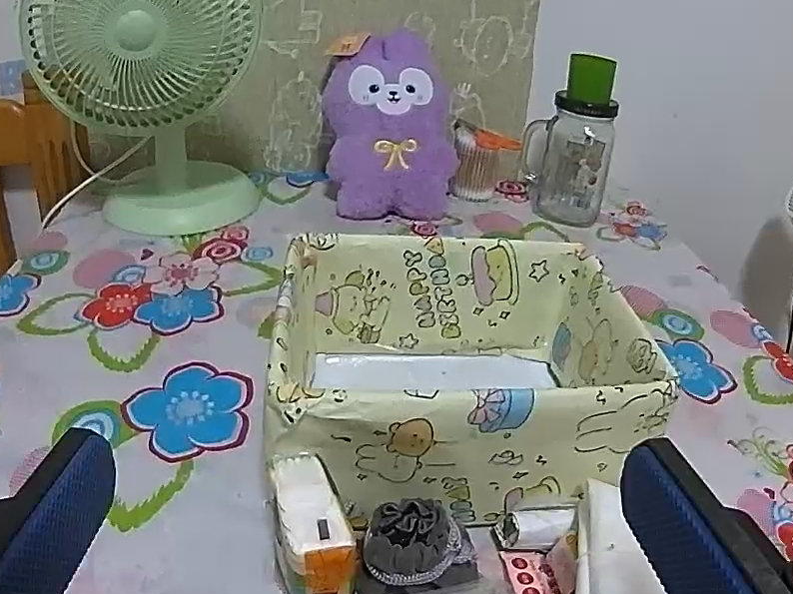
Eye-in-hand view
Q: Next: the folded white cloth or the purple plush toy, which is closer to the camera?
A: folded white cloth
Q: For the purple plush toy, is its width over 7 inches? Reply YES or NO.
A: NO.
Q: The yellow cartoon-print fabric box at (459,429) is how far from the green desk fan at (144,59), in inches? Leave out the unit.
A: 15.4
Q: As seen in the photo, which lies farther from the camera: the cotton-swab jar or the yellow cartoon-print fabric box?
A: cotton-swab jar
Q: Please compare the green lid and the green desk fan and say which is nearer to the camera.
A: green desk fan
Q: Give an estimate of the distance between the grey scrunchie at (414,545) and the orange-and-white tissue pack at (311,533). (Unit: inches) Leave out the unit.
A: 1.9
